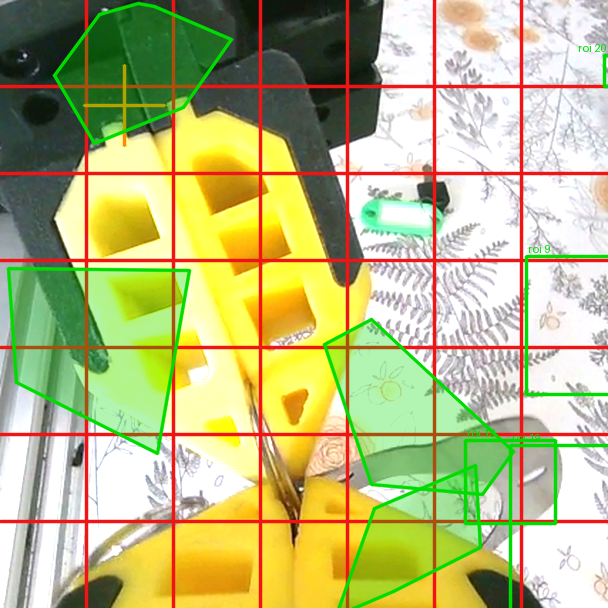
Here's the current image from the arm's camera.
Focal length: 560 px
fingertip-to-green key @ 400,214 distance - 26.0 cm.
